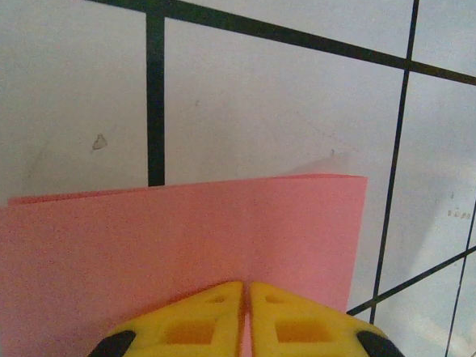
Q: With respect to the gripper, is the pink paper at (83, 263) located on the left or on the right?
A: left
